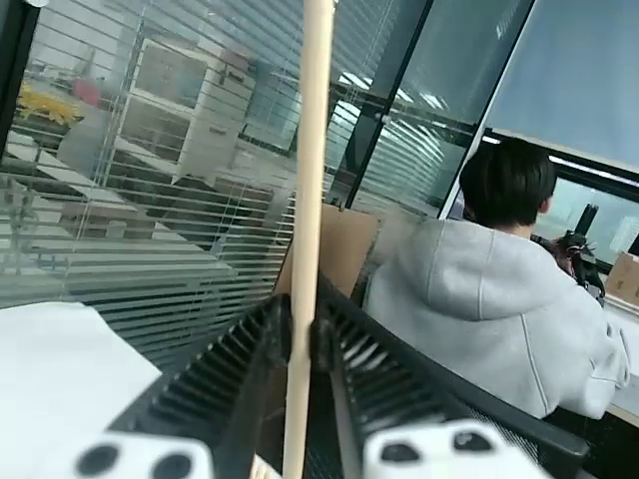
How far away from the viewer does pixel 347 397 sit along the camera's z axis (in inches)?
3.64

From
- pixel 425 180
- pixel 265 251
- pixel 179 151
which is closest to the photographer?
pixel 179 151

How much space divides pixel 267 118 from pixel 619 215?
1.74 metres

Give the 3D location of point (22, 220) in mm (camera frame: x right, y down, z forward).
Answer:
(-432, -28, 638)

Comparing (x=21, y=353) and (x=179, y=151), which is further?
(x=179, y=151)

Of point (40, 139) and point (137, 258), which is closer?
point (40, 139)

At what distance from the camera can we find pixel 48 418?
18.99 inches

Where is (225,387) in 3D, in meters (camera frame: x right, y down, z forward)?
(-0.021, 0.030, 0.093)

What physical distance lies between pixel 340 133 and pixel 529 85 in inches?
43.67

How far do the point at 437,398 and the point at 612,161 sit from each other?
2.13 meters

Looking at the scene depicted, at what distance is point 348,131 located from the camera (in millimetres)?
1159

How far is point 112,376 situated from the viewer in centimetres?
59.0

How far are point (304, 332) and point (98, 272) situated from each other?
737 mm

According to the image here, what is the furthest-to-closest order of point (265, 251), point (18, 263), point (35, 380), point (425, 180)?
point (425, 180)
point (265, 251)
point (18, 263)
point (35, 380)

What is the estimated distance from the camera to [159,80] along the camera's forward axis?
2.314 feet

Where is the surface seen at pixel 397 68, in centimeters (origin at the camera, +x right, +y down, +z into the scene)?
(18.6, -46.0, 121.1)

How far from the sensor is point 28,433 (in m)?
0.45

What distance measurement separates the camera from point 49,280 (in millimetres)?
699

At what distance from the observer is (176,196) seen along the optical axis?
32.65 inches

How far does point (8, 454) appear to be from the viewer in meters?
0.42

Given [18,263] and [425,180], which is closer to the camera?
[18,263]

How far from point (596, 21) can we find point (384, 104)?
1.16 m

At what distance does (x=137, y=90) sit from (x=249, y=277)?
52.6 centimetres
